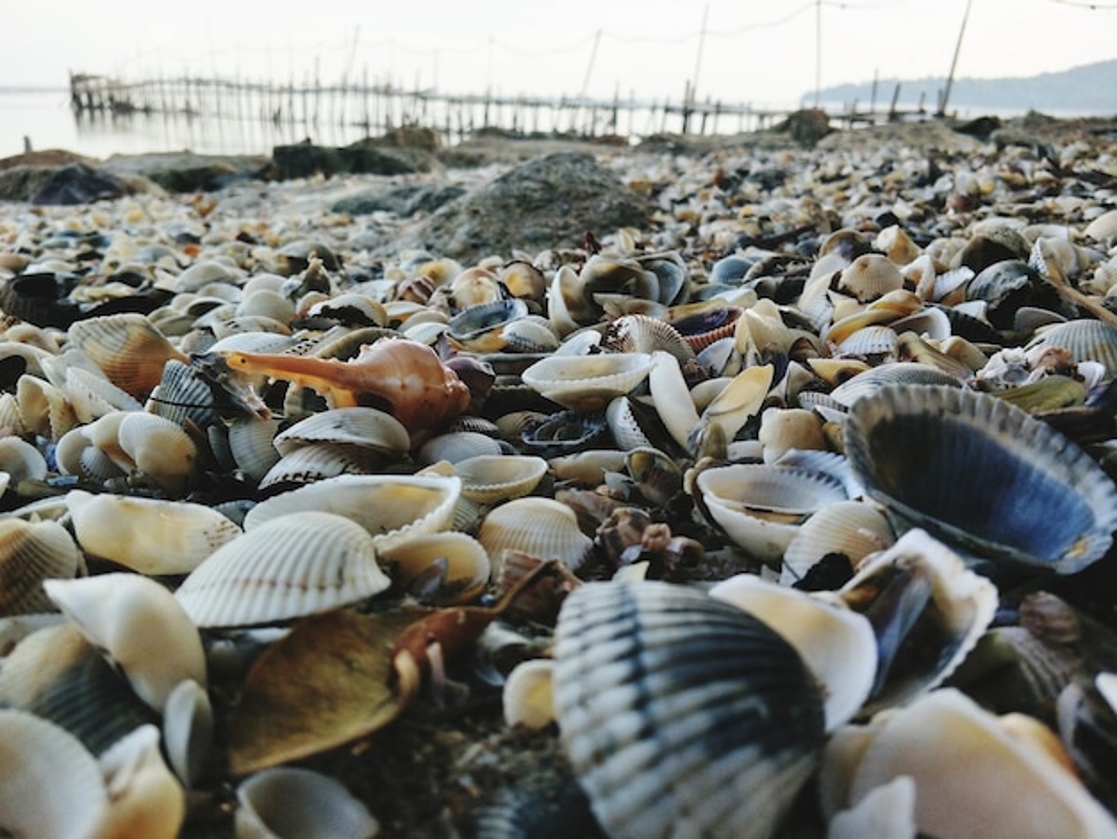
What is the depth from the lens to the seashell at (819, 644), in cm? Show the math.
Edge pixels: (734, 575), (853, 716)
True size parallel to the image plane ≈ 2.9 cm
Size in pixels = sqrt((853 - 734)^2 + (716 - 575)^2) = 185 px
Focal length ≈ 900 px
Distance = focal length * true size / size in pixels = 900 * 2.9 / 185 = 14.1 cm
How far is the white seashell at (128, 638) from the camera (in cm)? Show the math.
Edge pixels: (45, 581), (163, 709)
True size parallel to the image plane ≈ 2.8 cm
Size in pixels = sqrt((163 - 45)^2 + (709 - 581)^2) = 174 px
Distance = focal length * true size / size in pixels = 900 * 2.8 / 174 = 14.5 cm
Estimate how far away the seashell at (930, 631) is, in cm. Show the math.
Edge pixels: (986, 578), (858, 716)
True size parallel to the image plane ≈ 3.1 cm
Size in pixels = sqrt((986 - 858)^2 + (716 - 578)^2) = 188 px
Distance = focal length * true size / size in pixels = 900 * 3.1 / 188 = 14.8 cm
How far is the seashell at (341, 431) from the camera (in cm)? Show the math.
Edge pixels: (273, 440), (411, 441)
True size parallel to the image plane ≈ 3.8 cm
Size in pixels = sqrt((411 - 273)^2 + (441 - 440)^2) = 138 px
Distance = focal length * true size / size in pixels = 900 * 3.8 / 138 = 24.8 cm
